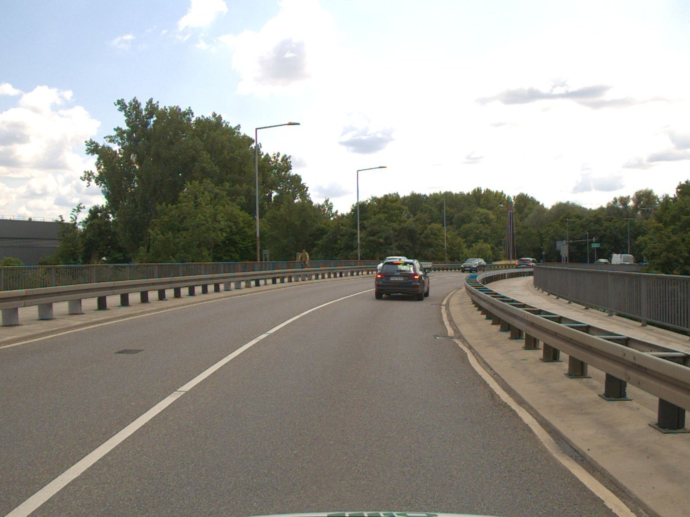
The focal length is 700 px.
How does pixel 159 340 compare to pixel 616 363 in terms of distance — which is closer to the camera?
pixel 616 363

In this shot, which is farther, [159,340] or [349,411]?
[159,340]

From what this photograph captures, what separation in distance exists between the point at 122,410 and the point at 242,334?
21.3 ft

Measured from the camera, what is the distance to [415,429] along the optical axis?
6268 millimetres

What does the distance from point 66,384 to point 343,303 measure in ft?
48.7

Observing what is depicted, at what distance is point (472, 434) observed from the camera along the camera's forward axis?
20.6 feet

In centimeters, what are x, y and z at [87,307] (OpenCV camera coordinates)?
(-665, 120, 1797)

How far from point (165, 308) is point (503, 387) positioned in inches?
487

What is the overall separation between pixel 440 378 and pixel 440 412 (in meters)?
2.07

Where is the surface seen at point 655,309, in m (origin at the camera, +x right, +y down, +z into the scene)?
(5.91, 0.92, 13.25)

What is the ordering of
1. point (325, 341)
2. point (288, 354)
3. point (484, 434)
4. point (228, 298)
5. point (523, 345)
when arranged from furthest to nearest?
point (228, 298) > point (325, 341) > point (523, 345) > point (288, 354) > point (484, 434)

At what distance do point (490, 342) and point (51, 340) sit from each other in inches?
298

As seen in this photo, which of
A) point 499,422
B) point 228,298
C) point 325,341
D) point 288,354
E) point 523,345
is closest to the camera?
point 499,422

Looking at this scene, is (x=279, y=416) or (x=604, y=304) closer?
(x=279, y=416)

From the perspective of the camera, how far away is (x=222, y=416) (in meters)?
6.57

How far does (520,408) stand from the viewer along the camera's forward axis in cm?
719

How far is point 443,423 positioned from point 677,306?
24.6 ft

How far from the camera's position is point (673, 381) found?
5.34 m

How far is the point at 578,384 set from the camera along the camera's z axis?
315 inches

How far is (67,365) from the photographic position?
9352 millimetres

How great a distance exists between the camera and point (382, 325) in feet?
51.1

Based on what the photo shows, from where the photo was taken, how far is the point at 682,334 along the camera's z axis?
12.3m

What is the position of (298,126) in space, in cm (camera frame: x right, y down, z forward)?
(-269, -734, 4031)
